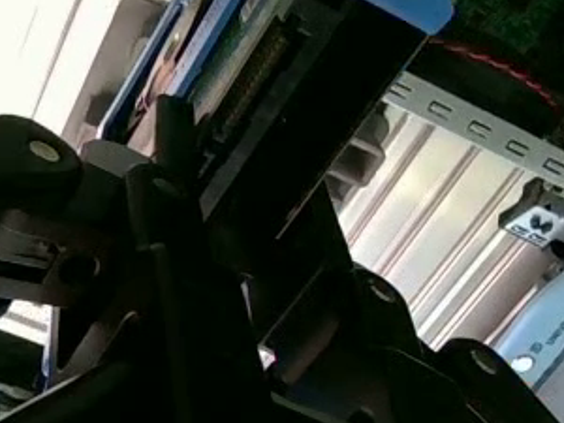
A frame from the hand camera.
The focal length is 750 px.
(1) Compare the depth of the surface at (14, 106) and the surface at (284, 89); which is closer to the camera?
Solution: Closer: the surface at (284, 89)
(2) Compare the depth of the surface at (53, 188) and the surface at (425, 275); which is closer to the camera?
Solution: Closer: the surface at (53, 188)
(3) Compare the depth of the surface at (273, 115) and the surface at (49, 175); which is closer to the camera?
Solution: Closer: the surface at (49, 175)
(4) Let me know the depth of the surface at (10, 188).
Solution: About 10 cm.
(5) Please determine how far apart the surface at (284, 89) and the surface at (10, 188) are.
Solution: About 5 cm, straight-line.
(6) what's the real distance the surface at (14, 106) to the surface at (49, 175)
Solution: That's roughly 44 cm.
